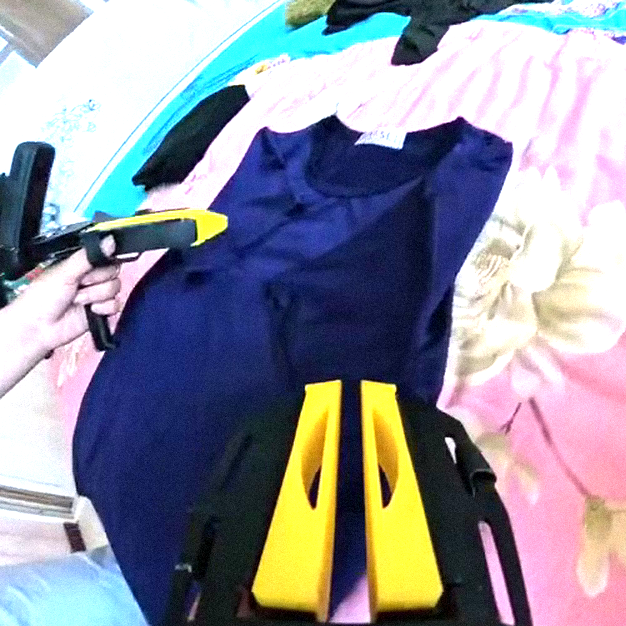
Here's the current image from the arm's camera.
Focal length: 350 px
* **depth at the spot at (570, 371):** 170 mm
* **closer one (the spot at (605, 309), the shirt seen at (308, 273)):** the spot at (605, 309)
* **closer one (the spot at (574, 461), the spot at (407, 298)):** the spot at (574, 461)
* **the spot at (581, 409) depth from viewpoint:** 156 mm
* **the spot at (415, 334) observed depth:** 235 mm
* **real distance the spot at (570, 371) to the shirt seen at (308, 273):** 240 mm
